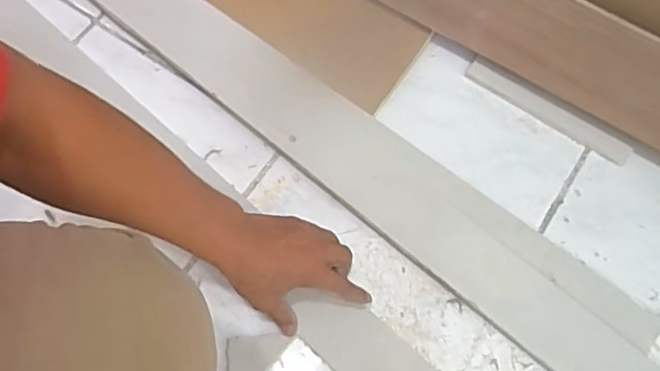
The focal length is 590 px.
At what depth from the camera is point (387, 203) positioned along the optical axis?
65.1 centimetres

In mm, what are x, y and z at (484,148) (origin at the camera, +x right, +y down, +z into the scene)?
(181, -43, 690)

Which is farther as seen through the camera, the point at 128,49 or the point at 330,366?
the point at 128,49

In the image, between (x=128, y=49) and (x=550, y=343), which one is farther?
(x=128, y=49)

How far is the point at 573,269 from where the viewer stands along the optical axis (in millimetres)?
630

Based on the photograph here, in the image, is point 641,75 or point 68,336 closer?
point 68,336

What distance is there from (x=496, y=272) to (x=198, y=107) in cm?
39.1

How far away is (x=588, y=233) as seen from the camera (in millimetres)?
659

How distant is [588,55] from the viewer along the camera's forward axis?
650 mm

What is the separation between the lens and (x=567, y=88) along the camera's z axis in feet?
2.230

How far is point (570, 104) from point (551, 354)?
0.937ft

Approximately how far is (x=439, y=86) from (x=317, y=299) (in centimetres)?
29.8

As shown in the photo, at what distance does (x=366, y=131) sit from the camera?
67.4cm

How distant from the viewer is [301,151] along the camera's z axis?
0.664m

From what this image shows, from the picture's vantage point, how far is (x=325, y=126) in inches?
26.29

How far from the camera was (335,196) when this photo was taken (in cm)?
65.8

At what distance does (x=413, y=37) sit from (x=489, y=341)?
36.9 centimetres

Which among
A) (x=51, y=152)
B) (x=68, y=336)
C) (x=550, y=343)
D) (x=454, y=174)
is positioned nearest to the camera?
(x=68, y=336)

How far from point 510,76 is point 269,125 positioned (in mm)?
293

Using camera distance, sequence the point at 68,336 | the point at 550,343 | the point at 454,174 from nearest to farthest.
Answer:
1. the point at 68,336
2. the point at 550,343
3. the point at 454,174

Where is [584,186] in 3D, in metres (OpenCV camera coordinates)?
(0.293, 0.001, 0.676)

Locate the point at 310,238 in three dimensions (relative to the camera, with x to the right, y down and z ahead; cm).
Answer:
(-1.8, 5.1, 56.3)

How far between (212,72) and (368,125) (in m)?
0.200
